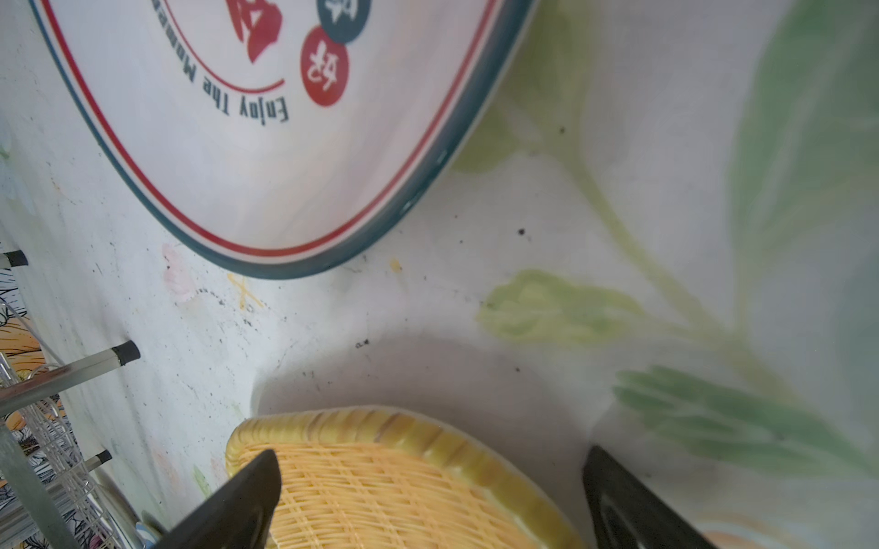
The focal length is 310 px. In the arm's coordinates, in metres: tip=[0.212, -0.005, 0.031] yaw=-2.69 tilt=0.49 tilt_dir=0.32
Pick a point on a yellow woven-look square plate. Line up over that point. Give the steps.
Yellow woven-look square plate: pixel (380, 475)
Going straight down, the gripper lands at: (433, 462)
Error right in the image: about -0.021 m
Error up in the image: about -0.019 m
Image right, in the arm's axes = (cos(yaw), sin(yaw)) = (cos(-2.69), sin(-2.69)) = (-0.900, -0.436)
Image up, in the arm's axes = (-sin(yaw), cos(yaw)) = (0.436, -0.900)
Move = error right * image right + error up * image up = -0.021 * (-0.900, -0.436) + (-0.019) * (0.436, -0.900) = (0.011, 0.026) m
Goal = tip + move = (0.212, -0.005) + (0.011, 0.026) = (0.223, 0.021) m
Distance to move = sqrt(0.011^2 + 0.026^2) = 0.028 m
Lined up to begin with (within 0.02 m)? 0.028 >= 0.02, so no
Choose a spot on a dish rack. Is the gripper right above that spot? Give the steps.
Dish rack: pixel (72, 371)
Going straight down, the gripper lands at: (433, 462)
Error right in the image: about -0.298 m
Error up in the image: about -0.064 m (measured in the arm's xy plane; from this camera angle, the point appears above the landing spot)
Image right, in the arm's axes = (cos(yaw), sin(yaw)) = (cos(-2.69), sin(-2.69)) = (-0.900, -0.436)
Image up, in the arm's axes = (-sin(yaw), cos(yaw)) = (0.436, -0.900)
Move = error right * image right + error up * image up = -0.298 * (-0.900, -0.436) + (-0.064) * (0.436, -0.900) = (0.240, 0.188) m
Goal = tip + move = (0.212, -0.005) + (0.240, 0.188) = (0.452, 0.183) m
Distance to move = sqrt(0.240^2 + 0.188^2) = 0.305 m
Lined up (within 0.02 m)? 0.305 >= 0.02, so no
